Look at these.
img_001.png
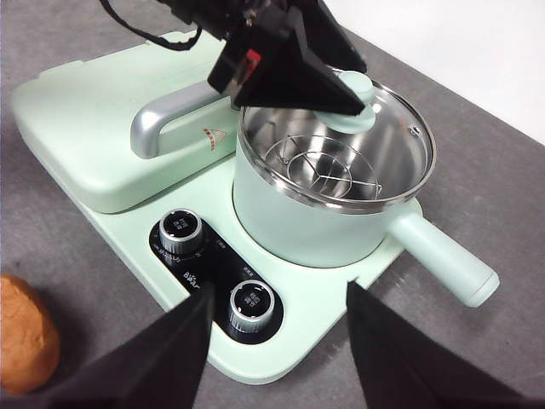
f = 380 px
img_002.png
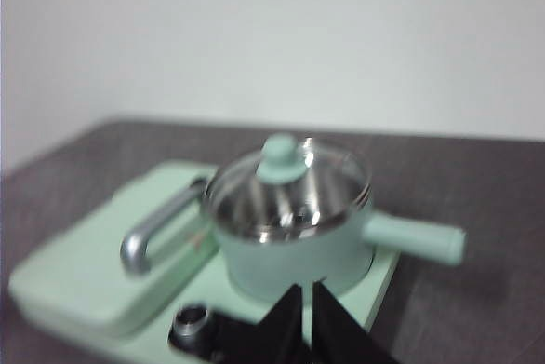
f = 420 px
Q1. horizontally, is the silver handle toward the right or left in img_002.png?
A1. left

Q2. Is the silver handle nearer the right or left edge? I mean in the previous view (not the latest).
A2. left

